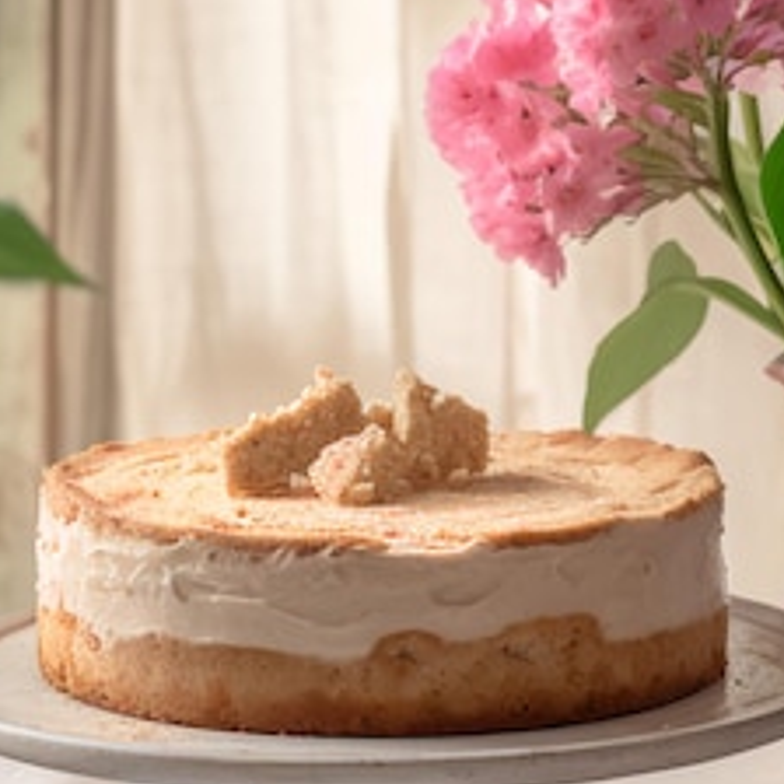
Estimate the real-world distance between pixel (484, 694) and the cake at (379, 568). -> 0.05 m
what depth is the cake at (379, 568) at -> 1.29 m
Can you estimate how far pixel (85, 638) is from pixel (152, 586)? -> 0.04 m
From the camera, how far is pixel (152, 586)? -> 1.32 m
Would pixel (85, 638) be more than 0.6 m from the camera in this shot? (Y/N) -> Y
